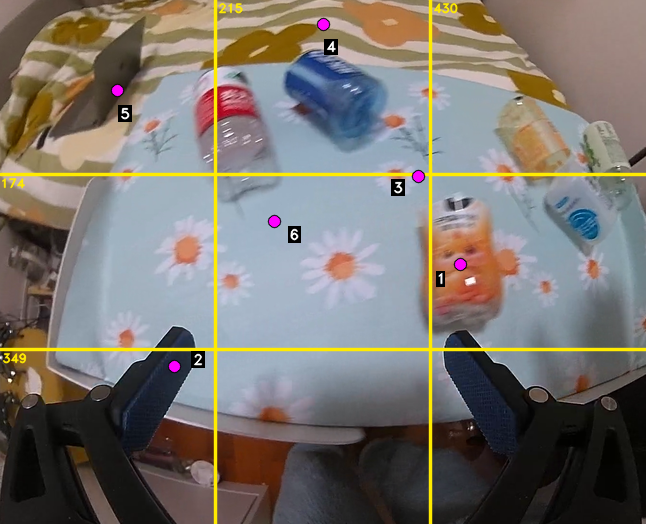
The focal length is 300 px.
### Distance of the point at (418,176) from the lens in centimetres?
26.4 centimeters

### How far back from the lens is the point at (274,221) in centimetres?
25.1 centimeters

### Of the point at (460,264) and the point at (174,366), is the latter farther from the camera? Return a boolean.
False

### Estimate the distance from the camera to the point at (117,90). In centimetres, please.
56.6 centimeters

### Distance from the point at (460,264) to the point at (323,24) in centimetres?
74.1 centimeters

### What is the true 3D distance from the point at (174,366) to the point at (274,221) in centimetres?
17.6 centimeters

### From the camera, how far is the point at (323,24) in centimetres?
58.6 centimeters

